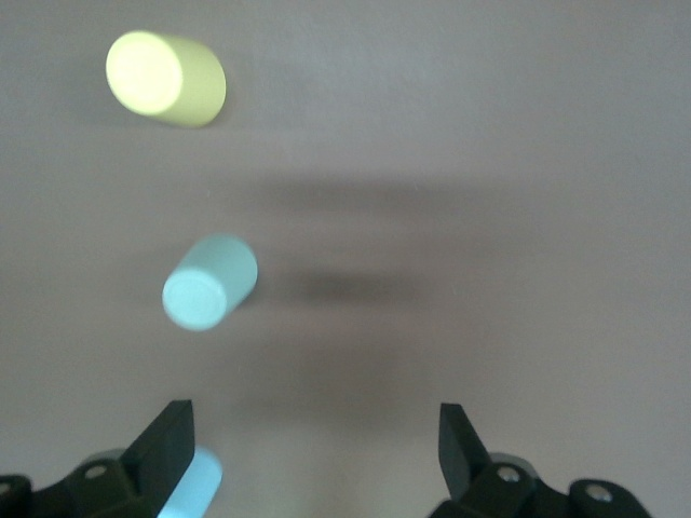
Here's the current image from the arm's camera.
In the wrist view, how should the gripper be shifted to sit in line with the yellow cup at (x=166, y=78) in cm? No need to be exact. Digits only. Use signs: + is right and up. -12, 18
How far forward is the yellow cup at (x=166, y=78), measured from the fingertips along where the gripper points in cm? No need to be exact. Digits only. 16
